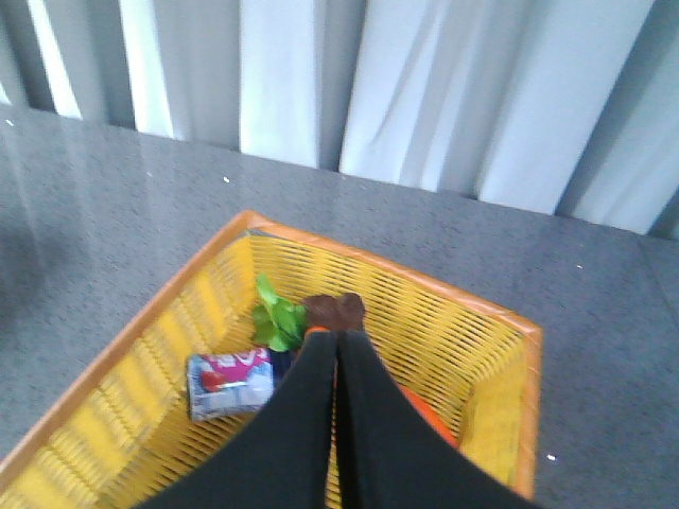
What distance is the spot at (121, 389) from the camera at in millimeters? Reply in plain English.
The picture puts the spot at (121, 389) at a depth of 362 mm.
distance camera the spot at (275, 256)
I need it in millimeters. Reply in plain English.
The z-distance from the camera to the spot at (275, 256) is 483 mm.
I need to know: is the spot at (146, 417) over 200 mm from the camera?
Yes.
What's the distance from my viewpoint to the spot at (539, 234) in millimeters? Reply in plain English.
From the lens, the spot at (539, 234) is about 645 mm away.
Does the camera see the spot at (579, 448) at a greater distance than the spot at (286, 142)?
No.
